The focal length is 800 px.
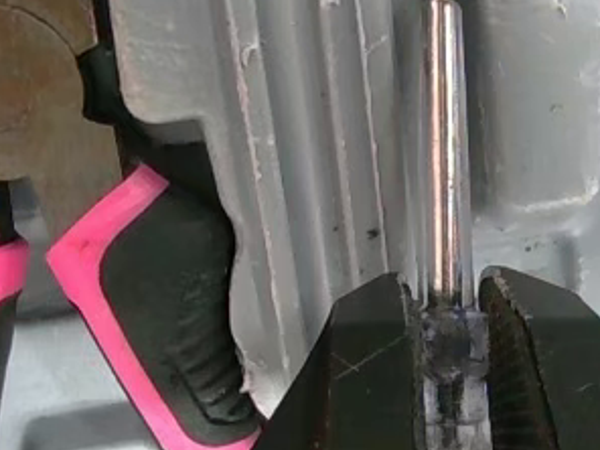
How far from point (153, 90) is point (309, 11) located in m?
0.02

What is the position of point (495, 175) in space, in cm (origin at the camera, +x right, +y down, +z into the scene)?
(2.7, -0.7, 10.7)

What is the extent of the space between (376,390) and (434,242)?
0.111ft

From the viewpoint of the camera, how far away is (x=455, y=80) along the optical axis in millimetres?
100

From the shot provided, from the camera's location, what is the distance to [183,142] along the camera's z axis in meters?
0.11

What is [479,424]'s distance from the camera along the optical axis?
0.10 metres

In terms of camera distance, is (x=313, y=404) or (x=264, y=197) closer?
(x=313, y=404)

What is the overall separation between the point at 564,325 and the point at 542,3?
0.04 m

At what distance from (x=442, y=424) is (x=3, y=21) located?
7.1 centimetres

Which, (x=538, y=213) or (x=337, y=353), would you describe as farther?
(x=538, y=213)

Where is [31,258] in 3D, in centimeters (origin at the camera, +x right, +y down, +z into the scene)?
(-3.7, 0.5, 11.4)

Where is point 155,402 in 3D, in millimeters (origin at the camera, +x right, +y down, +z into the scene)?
(-19, 24, 109)

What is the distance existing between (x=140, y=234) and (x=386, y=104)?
1.38 inches

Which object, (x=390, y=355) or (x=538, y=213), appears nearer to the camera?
(x=390, y=355)

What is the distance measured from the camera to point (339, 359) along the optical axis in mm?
75

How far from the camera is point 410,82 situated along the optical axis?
0.10m

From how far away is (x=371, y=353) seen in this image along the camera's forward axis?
0.249 feet

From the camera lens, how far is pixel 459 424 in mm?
95

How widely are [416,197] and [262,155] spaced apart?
0.81 inches

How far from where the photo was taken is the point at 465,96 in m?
0.10

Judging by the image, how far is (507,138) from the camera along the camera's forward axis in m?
0.10
